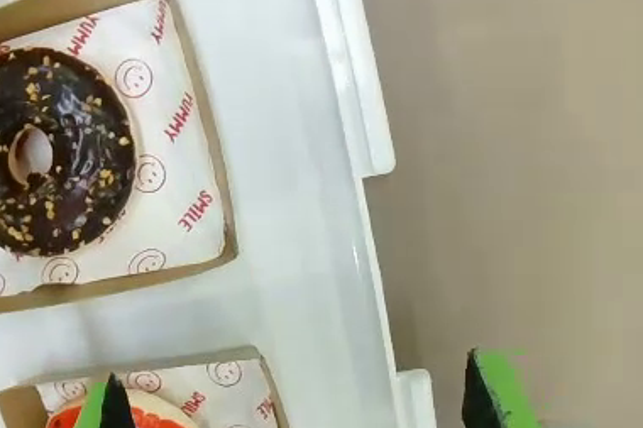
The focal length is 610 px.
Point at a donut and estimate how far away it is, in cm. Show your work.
Pixel: (31, 90)
Opposite edges: (38, 48), (38, 254)
Size in pixels = 254 - 48 = 206 px
Physical size ≈ 9.2 cm
Distance from the camera = focal length × physical size / size in pixels = 610 × 9.2 / 206 = 27.2 cm
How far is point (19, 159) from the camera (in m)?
0.269
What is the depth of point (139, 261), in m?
0.282
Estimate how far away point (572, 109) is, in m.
0.268
